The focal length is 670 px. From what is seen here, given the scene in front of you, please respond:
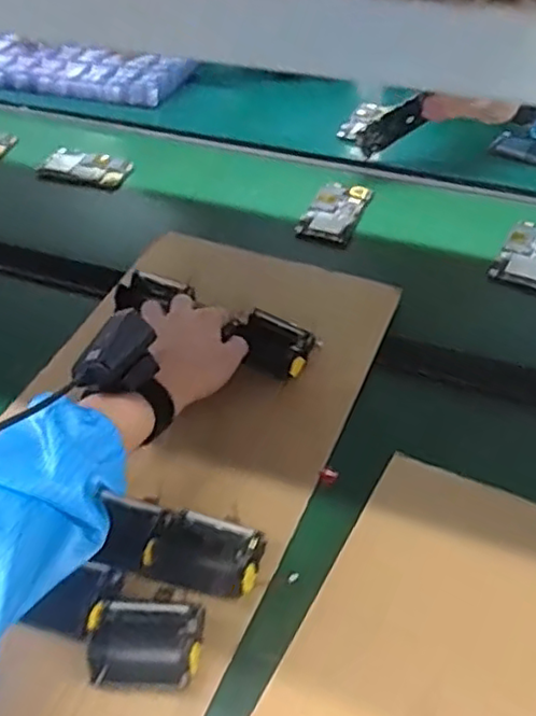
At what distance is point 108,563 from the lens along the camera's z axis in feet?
1.611

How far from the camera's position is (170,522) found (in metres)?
0.519

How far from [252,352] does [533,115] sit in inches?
22.11

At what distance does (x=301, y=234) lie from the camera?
0.817 meters

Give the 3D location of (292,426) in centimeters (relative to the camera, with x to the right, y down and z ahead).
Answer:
(2.3, 6.3, 61.3)

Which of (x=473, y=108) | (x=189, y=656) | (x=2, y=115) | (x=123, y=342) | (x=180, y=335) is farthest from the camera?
(x=2, y=115)

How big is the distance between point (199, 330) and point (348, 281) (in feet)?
0.707

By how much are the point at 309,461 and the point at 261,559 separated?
0.106 metres

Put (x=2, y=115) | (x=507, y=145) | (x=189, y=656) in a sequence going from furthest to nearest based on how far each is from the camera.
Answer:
1. (x=2, y=115)
2. (x=507, y=145)
3. (x=189, y=656)

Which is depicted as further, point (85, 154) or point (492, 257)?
point (85, 154)

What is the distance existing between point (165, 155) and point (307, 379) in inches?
18.84

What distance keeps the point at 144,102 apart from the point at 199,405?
2.079 feet

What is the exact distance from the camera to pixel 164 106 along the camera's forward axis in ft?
3.475

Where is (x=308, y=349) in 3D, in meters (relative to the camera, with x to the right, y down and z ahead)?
(0.039, -0.008, 0.644)

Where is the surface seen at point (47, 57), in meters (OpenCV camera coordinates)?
(-0.363, -0.496, 1.122)

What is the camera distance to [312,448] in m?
0.598

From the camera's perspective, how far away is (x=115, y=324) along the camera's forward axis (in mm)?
490

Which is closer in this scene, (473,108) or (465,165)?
(473,108)

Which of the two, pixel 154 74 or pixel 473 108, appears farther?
pixel 154 74

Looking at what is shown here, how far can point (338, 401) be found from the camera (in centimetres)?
63.0

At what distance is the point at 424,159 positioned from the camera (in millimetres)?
971

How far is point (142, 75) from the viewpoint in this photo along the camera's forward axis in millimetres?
1079

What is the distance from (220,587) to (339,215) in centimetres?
50.2
